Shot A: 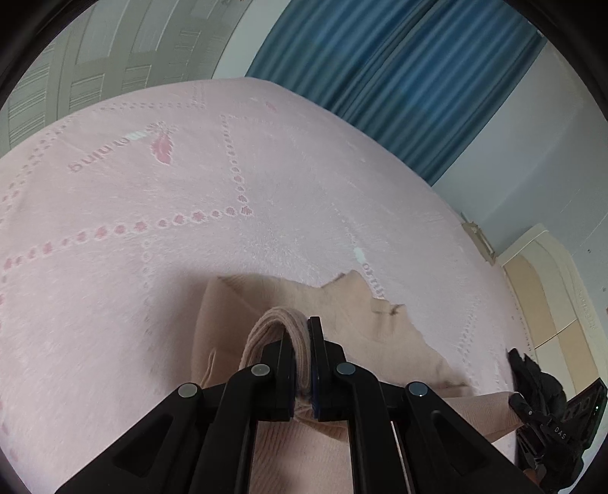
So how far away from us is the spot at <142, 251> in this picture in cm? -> Approximately 19.6 centimeters.
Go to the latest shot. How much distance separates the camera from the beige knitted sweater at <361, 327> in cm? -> Approximately 26.3 centimeters.
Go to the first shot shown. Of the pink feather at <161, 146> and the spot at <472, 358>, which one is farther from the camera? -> The spot at <472, 358>.
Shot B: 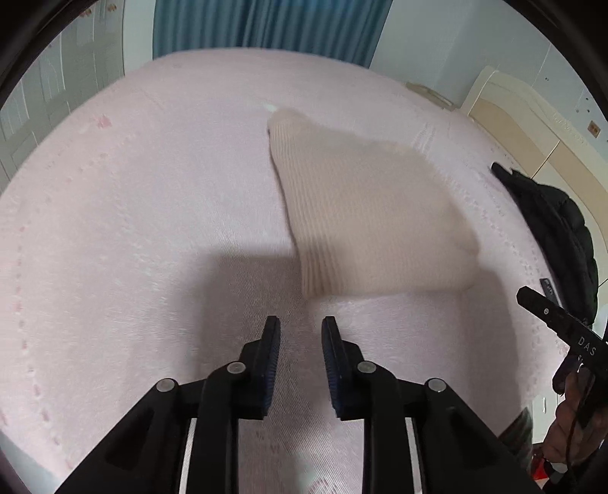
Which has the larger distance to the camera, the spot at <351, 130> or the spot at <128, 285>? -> The spot at <351, 130>.
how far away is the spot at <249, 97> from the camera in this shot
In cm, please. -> Approximately 42.0 centimeters.
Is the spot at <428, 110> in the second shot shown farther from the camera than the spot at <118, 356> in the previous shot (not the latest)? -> Yes.
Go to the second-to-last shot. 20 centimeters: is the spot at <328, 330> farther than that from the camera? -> Yes.
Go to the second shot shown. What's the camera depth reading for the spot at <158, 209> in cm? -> Approximately 22.1 centimeters.
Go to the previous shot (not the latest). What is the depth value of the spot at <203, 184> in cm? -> Approximately 29.4 centimeters.
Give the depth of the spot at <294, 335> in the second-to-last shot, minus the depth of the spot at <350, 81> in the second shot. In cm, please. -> -59.7 centimeters.
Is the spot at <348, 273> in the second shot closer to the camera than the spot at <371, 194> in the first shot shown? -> Yes.
